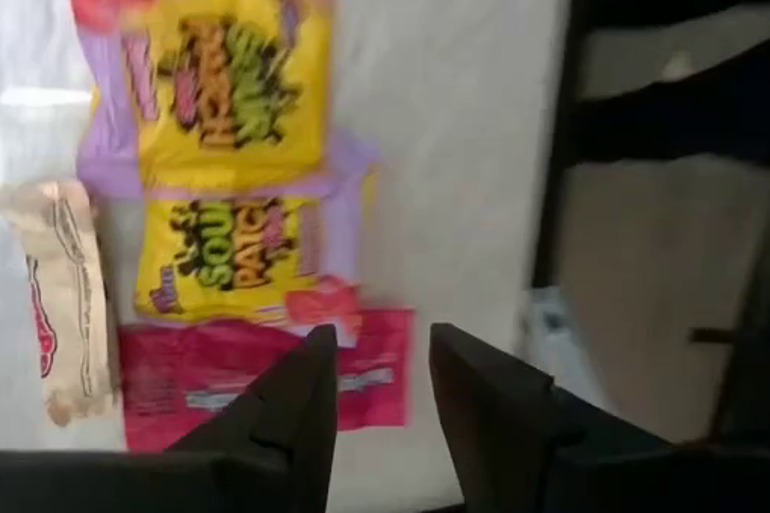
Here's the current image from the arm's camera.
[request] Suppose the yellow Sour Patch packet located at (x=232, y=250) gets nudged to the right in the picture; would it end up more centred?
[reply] Yes.
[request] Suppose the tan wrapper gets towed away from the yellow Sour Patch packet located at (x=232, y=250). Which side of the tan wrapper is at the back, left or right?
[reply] Right.
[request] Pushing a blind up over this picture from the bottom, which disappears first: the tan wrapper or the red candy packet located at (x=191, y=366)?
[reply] The red candy packet.
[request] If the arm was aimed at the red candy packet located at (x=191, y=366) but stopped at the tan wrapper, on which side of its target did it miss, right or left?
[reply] Left.
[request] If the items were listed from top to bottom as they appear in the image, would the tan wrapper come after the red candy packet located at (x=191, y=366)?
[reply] No.
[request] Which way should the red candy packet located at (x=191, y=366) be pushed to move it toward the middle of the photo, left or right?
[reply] Right.
